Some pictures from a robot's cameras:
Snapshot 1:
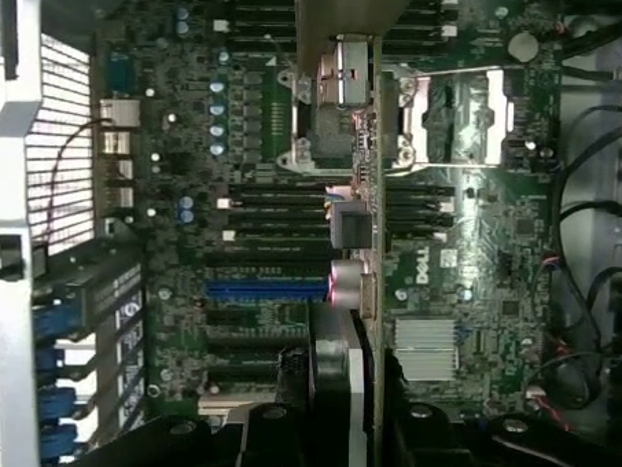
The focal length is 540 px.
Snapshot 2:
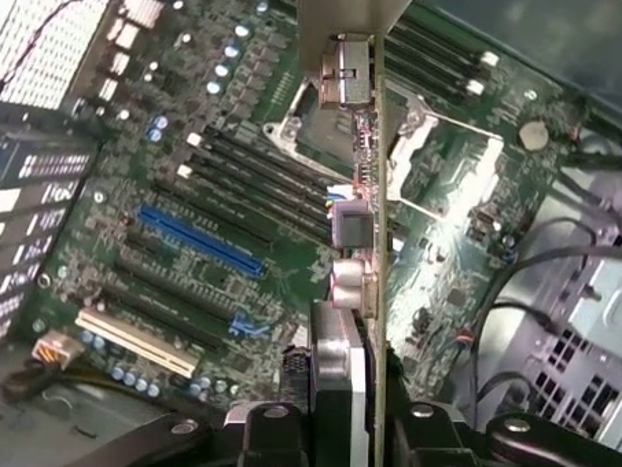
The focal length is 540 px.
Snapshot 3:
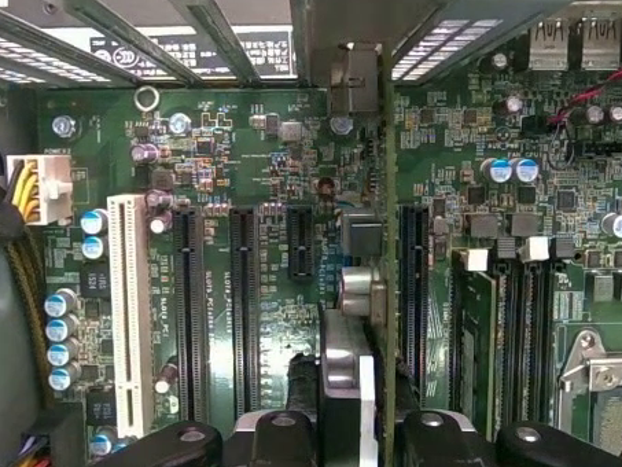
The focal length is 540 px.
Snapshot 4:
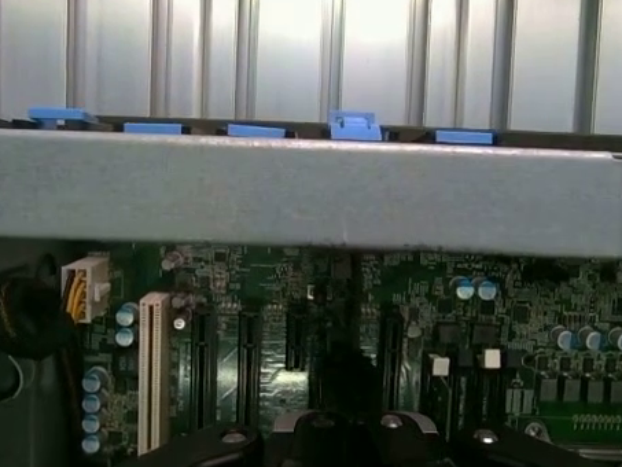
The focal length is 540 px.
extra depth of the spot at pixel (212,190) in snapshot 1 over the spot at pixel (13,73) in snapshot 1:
0.141 m
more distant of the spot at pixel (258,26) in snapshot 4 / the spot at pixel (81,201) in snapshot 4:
The spot at pixel (258,26) in snapshot 4
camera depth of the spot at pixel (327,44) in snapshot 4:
0.245 m
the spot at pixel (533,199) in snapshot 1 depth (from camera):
0.372 m
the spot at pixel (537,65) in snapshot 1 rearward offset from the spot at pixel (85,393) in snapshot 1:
0.077 m
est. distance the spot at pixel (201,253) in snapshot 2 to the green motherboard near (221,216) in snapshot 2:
0.030 m
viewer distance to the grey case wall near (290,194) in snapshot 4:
0.083 m
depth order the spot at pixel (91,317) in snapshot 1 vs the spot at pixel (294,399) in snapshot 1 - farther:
The spot at pixel (91,317) in snapshot 1
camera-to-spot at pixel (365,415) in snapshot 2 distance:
0.119 m
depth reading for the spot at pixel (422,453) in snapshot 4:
0.097 m
